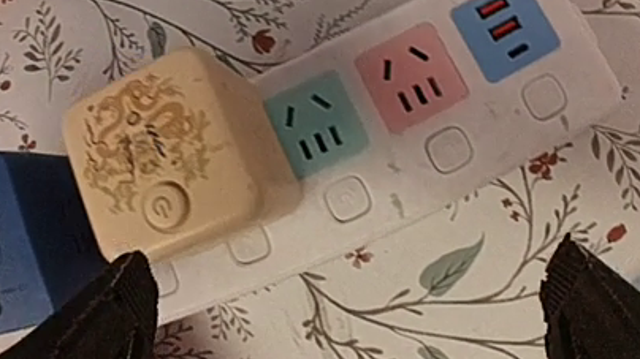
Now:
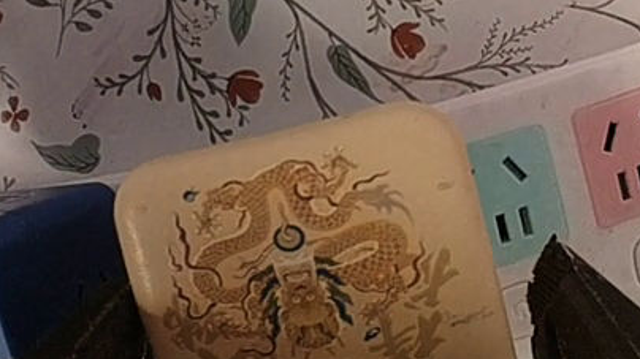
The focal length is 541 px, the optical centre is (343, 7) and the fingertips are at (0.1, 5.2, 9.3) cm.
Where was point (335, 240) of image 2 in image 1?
[153, 115]
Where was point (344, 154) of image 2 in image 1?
[153, 73]
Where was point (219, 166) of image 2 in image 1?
[103, 93]
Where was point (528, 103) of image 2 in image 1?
[323, 58]
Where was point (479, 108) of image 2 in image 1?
[291, 67]
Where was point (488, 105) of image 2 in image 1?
[297, 64]
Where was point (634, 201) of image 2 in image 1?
[416, 112]
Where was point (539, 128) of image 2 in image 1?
[333, 72]
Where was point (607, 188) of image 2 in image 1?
[392, 106]
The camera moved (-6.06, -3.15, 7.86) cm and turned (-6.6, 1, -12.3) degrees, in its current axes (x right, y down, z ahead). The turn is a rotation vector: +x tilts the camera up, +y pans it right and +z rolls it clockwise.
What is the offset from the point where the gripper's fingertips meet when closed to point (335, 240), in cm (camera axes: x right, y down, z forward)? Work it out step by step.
Same point in image 1: (153, 115)
Lens distortion: large, but it mostly cancels out here
Corrected for the turn = (153, 115) rotated by (6.6, -1, 12.3) degrees = (133, 9)
Shift in y = 9 - 240 = -231 px
Pixels from centre = 9 - 7 = 2 px
Depth = (focal length * move down - pixels from centre * move ahead) / shift = (541 * (-3.15) - 2 * 7.86) / (-231) = (-1704.15 - 15.72) / (-231) = -1719.87 / (-231) = 7.4 cm
Right of the camera: about -0.1 cm
Down from the camera: about 3.4 cm
Offset = (right, down, depth) - fingertips = (-0.1, 3.4, 7.4) - (0.1, 5.2, 9.3) = (-0.2, -1.8, -1.9) cm
If I closed now, would that point be between the fingertips? no
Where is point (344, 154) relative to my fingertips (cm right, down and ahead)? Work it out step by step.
Same point in image 1: (153, 73)
Lens distortion: too large to triangulate
Depth by eye: about 7.5 cm
Right of the camera = (x - centre x) * depth / focal length = (344 - 343) * 7.5 / 541 = 0.0 cm
Down from the camera = (y - centre y) * depth / focal length = (154 - 7) * 7.5 / 541 = 2.0 cm
Offset = (right, down, depth) - fingertips = (0.0, 2.0, 7.5) - (0.1, 5.2, 9.3) = (-0.1, -3.2, -1.8) cm
If I closed now, would that point be between the fingertips? no
